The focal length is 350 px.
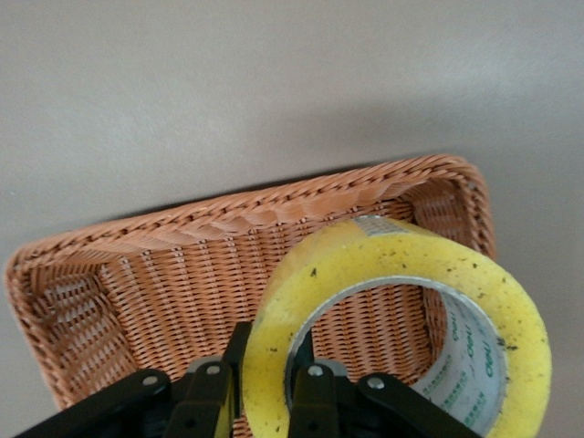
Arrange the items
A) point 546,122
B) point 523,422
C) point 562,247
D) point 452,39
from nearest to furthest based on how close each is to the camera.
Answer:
point 523,422, point 452,39, point 546,122, point 562,247

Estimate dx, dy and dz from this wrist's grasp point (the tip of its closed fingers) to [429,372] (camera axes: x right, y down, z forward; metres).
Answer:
(0.078, 0.013, 0.011)

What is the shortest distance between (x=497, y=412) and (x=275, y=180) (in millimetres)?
220

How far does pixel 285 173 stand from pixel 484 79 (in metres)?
0.18

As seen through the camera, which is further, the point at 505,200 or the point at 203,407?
the point at 505,200

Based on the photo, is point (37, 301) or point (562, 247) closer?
point (37, 301)

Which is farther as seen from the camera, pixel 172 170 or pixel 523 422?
pixel 172 170

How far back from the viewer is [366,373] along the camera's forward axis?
343 mm

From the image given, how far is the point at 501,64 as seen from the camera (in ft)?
0.93

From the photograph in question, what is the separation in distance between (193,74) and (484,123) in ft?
0.79

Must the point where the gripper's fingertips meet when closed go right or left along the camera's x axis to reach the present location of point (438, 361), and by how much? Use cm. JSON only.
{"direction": "right", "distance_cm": 8.0}

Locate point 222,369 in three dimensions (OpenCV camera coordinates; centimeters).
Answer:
(-2.5, 5.0, 12.0)

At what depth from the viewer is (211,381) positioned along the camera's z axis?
0.371ft

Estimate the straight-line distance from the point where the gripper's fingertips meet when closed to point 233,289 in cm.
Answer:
15.6

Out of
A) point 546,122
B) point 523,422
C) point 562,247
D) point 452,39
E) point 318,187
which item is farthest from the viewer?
point 562,247

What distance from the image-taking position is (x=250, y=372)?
12.3 cm

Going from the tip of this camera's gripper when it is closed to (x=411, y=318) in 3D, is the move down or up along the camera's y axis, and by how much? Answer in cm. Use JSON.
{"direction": "down", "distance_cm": 2.6}

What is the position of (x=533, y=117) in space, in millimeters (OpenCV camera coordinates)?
(201, -89, 295)

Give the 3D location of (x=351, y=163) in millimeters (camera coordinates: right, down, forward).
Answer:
(48, -50, 297)

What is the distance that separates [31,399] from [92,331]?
125 mm

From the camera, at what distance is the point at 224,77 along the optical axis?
0.903 feet

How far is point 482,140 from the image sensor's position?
0.977 ft

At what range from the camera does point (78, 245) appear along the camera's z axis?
9.50 inches

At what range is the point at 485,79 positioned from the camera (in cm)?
28.5

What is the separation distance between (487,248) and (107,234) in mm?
266

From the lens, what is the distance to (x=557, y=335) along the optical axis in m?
0.35

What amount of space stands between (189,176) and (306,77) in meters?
0.12
